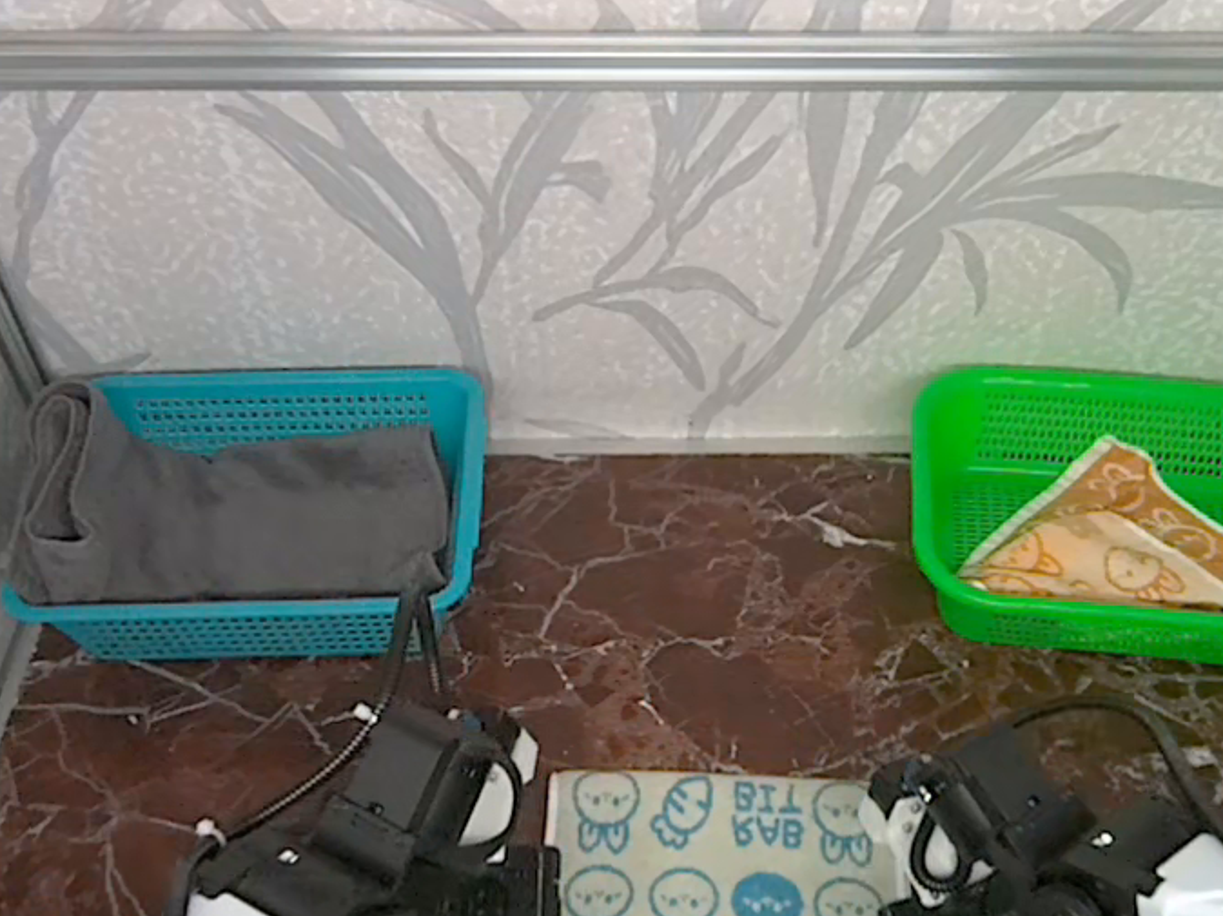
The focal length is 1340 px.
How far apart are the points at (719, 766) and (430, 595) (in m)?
0.255
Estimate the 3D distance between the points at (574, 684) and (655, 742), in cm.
8.6
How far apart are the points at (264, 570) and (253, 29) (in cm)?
42.8
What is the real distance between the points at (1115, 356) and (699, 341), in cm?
38.0
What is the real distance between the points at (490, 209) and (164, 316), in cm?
31.1
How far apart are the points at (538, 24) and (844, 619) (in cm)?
52.3
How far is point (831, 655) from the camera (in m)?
1.095
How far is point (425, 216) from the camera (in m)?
1.098
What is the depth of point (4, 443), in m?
1.182
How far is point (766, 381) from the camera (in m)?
1.230
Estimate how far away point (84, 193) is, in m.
1.068
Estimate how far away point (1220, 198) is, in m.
1.093
